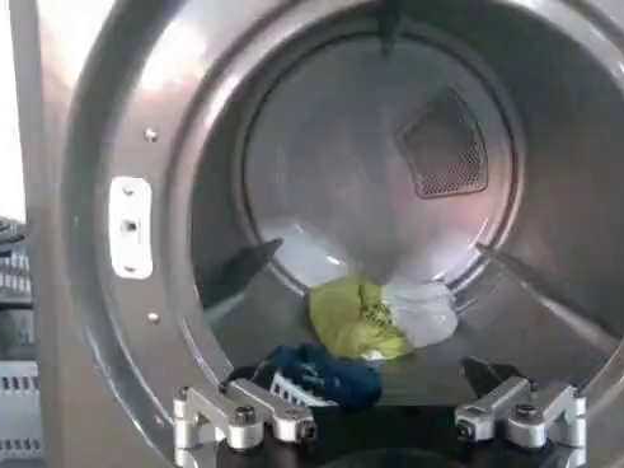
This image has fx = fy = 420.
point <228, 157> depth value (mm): 84
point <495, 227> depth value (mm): 87
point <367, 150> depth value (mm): 88
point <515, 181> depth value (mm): 83
